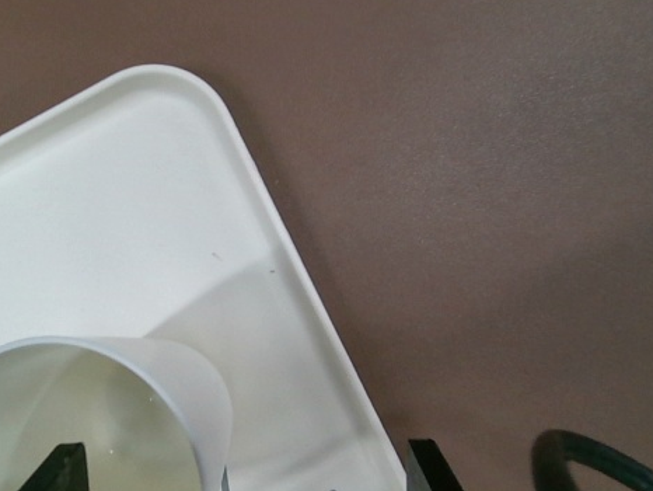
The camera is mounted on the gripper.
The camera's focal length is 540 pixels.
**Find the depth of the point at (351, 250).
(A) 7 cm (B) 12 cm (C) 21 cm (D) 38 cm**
(C)

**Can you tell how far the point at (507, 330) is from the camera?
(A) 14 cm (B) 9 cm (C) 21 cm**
(C)

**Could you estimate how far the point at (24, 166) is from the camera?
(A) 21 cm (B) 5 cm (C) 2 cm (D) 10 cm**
(A)

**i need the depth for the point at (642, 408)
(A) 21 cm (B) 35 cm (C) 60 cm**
(A)

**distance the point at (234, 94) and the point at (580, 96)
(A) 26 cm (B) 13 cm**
(B)

